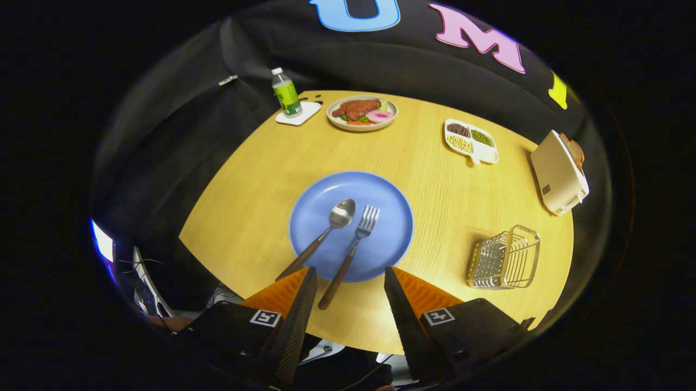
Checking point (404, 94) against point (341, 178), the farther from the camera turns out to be point (404, 94).
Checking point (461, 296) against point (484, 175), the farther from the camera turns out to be point (484, 175).
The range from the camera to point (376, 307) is 0.221 m.
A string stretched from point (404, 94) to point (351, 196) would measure 0.551 m.
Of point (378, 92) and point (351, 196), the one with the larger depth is point (378, 92).
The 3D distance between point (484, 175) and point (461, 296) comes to 0.288 m.
